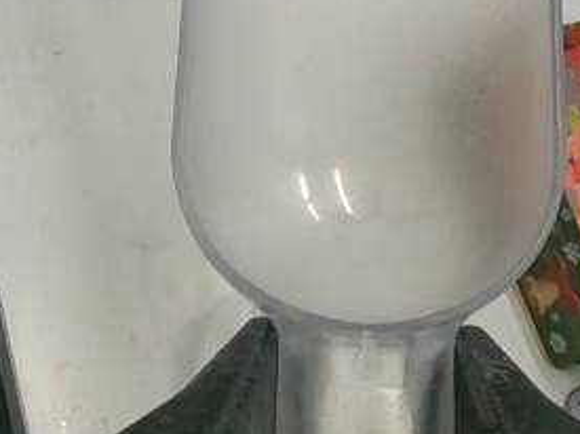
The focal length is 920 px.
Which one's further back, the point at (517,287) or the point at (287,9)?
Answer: point at (517,287)
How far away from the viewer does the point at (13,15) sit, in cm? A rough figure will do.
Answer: 38
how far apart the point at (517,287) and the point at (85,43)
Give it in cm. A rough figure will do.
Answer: 25
